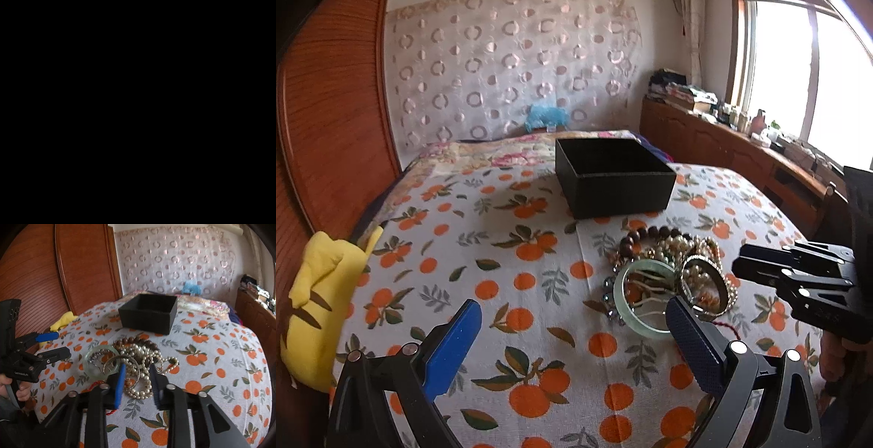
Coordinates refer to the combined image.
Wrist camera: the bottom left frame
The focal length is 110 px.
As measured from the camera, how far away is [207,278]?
1.362m

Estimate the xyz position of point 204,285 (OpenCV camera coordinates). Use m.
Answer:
(1.229, -1.011, 1.462)

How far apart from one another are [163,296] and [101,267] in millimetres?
1096

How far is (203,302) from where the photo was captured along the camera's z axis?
1042 millimetres

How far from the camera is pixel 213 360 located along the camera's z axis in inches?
6.38

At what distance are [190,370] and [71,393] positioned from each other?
0.562 feet

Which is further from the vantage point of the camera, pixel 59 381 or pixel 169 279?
pixel 169 279

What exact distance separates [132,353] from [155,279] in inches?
81.82

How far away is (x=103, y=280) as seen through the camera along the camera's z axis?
1067mm

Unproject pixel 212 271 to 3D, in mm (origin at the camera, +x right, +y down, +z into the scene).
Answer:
(1319, -1206, 1225)

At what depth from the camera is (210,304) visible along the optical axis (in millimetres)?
1005

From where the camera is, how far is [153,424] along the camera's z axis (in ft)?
0.348

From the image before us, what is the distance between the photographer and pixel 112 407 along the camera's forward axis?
62mm

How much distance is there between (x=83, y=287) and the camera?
858mm

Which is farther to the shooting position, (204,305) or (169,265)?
(169,265)

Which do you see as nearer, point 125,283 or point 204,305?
point 204,305

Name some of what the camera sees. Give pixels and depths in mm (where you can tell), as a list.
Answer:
- pearl strands [142, 361]
- black box [148, 313]: 221 mm

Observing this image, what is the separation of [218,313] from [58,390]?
1.274m
